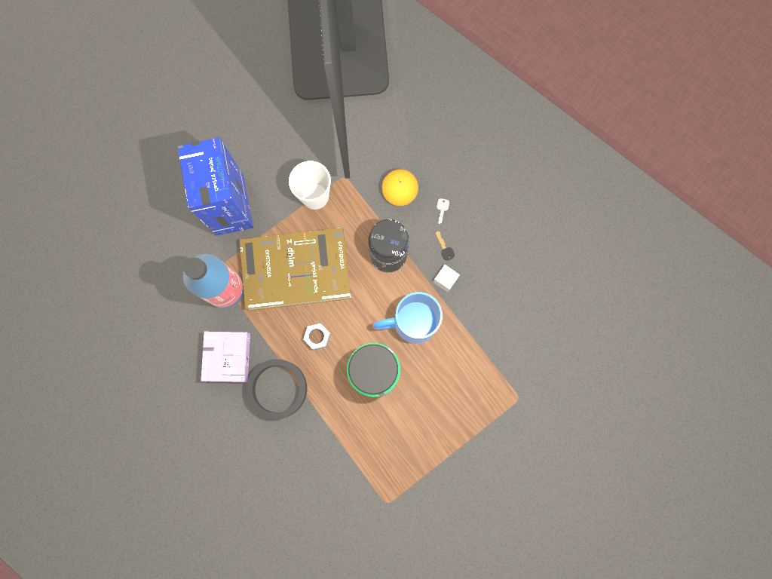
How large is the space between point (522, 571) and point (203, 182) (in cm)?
77.8

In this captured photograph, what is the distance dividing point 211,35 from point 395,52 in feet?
1.10

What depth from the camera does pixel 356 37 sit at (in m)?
1.18

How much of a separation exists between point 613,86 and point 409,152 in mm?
1228

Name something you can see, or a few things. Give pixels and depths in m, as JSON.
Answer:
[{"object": "bottle", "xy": [212, 280], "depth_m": 0.968}, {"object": "box", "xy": [215, 186], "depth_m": 0.971}]

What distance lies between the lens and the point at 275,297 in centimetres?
109.1

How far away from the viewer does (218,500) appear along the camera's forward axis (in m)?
1.06

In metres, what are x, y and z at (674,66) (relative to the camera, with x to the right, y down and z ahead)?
(0.921, -0.712, 2.106)

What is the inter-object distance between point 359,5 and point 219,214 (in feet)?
1.58

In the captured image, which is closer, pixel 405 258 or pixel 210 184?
pixel 210 184

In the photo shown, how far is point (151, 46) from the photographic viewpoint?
1190 millimetres

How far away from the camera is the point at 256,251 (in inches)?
43.47

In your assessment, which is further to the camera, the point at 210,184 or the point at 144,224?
the point at 144,224

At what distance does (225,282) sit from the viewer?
98.8 centimetres

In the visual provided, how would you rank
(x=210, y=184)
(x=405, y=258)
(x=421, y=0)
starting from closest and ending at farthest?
(x=210, y=184) → (x=405, y=258) → (x=421, y=0)

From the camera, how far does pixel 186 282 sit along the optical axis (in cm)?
97.7

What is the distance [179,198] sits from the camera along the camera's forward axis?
44.98 inches

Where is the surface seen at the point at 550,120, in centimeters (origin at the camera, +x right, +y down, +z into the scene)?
(29.1, -29.9, 116.6)
